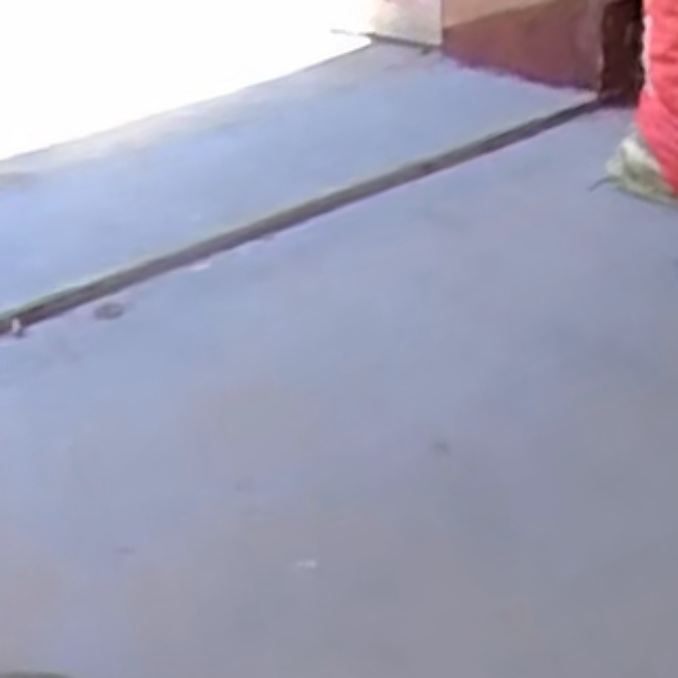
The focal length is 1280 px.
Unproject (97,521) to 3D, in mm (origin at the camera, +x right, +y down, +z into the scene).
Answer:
(-238, 181, 1287)

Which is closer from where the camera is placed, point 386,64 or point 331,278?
point 331,278

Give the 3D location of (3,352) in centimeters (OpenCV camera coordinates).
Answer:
(-41.2, 1.7, 160.5)

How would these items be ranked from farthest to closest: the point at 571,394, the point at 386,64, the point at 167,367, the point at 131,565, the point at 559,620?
the point at 386,64
the point at 167,367
the point at 571,394
the point at 131,565
the point at 559,620

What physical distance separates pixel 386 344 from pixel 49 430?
42.6cm

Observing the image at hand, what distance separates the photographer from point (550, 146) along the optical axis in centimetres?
223.5

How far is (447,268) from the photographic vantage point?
5.903 feet

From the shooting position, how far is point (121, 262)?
184.8 cm

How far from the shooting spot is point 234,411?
1.502m

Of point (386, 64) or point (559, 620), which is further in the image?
point (386, 64)

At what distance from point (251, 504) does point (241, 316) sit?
1.606 feet

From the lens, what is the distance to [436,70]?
2.658 metres

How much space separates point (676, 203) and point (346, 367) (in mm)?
672

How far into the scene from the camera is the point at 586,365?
4.874ft

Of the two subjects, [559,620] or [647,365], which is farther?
[647,365]

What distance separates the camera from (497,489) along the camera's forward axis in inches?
49.45

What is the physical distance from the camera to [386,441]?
1.372 meters

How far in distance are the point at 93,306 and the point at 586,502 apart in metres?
0.778

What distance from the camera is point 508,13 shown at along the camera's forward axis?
9.127 ft

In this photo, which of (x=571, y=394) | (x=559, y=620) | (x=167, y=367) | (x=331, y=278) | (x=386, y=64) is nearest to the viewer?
(x=559, y=620)

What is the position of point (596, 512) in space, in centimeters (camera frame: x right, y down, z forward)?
(24.3, 16.4, 119.0)

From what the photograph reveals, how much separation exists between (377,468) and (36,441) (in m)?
0.382

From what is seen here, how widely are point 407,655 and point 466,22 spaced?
1.942 meters
